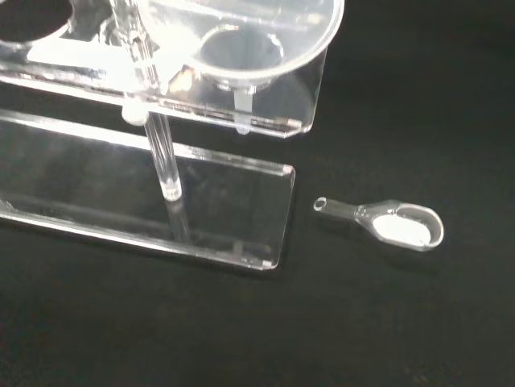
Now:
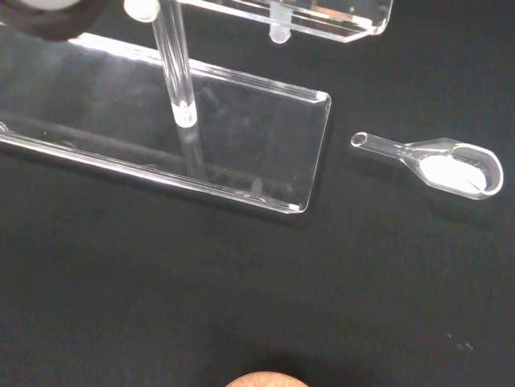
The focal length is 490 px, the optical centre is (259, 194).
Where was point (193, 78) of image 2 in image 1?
[177, 159]
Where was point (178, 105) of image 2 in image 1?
[165, 182]
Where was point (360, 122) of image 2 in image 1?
[321, 189]
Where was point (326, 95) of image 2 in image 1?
[291, 168]
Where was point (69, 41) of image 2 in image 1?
[72, 133]
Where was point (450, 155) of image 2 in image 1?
[396, 214]
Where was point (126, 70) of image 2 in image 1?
[121, 155]
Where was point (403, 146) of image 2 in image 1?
[357, 208]
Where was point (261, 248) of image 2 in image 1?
[240, 301]
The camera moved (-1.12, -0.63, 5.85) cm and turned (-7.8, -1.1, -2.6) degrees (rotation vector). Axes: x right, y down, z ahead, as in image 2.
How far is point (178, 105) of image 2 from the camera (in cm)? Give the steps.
In image 1: (165, 182)
Lens distortion: small
With the camera's turn undone = (165, 182) rotated by (7.8, 1.1, 2.6) degrees = (176, 111)
Parallax in y = 111 - 105 = 6 px, too small to triangulate
Depth ~ 32.5 cm
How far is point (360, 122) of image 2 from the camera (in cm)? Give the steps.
In image 1: (321, 189)
Lens distortion: small
With the camera's turn undone = (321, 189) rotated by (7.8, 1.1, 2.6) degrees = (333, 125)
Parallax in x = 333 - 360 = -27 px
Pixels from centre = 333 - 259 = 74 px
Depth = (focal length * move right - pixels from centre * move ahead) / parallax = (490 * (-1.12) - 74 * 5.85) / (-27) = (-548.8 - 432.9) / (-27) = -981.7 / (-27) = 36.4 cm
